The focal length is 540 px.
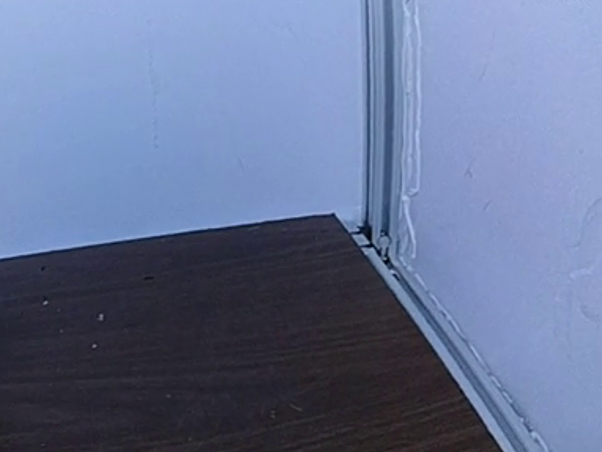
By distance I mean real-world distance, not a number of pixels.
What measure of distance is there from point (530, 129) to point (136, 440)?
0.974 ft

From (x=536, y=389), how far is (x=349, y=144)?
0.294 meters

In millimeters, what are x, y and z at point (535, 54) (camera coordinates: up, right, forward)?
(106, 144, 297)

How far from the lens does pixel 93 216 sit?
0.477 meters

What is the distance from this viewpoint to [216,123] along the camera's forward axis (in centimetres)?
47.8

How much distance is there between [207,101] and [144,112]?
5.7 cm

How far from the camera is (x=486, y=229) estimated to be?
1.247ft

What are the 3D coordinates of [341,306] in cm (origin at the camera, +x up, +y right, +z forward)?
(-5.8, 2.9, 38.3)

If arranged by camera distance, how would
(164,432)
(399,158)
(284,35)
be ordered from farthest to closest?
(399,158), (284,35), (164,432)

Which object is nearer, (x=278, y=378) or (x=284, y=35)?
(x=278, y=378)

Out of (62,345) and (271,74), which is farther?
(271,74)

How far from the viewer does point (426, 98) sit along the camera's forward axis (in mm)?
449

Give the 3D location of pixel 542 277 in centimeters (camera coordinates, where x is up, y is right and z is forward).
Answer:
(-3.0, 15.4, 31.5)

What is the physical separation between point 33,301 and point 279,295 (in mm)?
199

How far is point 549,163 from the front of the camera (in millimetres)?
301

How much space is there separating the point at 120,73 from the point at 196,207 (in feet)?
0.474

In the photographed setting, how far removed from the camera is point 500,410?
30.6 centimetres

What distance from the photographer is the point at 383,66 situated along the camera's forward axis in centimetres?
47.8

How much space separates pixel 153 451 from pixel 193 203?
280 mm

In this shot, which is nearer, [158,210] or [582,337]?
[582,337]

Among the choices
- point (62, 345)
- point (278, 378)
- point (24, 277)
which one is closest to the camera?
point (278, 378)

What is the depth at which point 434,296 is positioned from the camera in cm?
46.7

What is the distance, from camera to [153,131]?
46.6 centimetres
